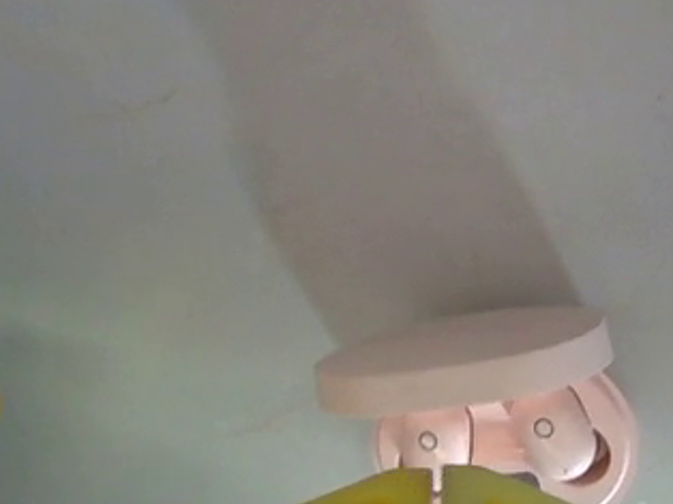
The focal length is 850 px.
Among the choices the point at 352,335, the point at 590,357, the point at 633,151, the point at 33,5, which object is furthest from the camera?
the point at 33,5

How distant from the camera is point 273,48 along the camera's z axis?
0.694ft

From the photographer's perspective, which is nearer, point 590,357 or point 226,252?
point 590,357

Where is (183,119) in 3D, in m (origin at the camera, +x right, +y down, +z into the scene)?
(-0.040, -0.035, 0.224)

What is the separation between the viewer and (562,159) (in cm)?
18.8

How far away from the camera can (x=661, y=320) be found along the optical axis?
184mm

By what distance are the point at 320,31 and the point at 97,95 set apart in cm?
6.7

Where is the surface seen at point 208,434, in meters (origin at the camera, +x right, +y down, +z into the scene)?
(-0.033, 0.048, 0.233)

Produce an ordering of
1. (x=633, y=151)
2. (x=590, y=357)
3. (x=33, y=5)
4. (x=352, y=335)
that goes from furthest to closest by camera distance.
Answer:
1. (x=33, y=5)
2. (x=352, y=335)
3. (x=633, y=151)
4. (x=590, y=357)

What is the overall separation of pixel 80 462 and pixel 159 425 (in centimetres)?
3.0

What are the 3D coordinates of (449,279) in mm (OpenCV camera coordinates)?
(27, 7, 202)

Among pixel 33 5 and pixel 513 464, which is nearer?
pixel 513 464

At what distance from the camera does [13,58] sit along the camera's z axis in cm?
24.2

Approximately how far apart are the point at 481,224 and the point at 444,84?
0.03 metres

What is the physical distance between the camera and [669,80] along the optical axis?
0.579ft

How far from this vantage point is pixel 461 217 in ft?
0.65

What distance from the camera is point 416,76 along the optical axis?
19.8cm

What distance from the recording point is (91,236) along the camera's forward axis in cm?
23.9

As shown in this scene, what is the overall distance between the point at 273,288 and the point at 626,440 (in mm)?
94

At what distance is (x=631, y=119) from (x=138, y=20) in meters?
0.13

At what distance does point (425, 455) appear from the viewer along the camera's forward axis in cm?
18.7

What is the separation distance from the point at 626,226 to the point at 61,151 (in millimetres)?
153
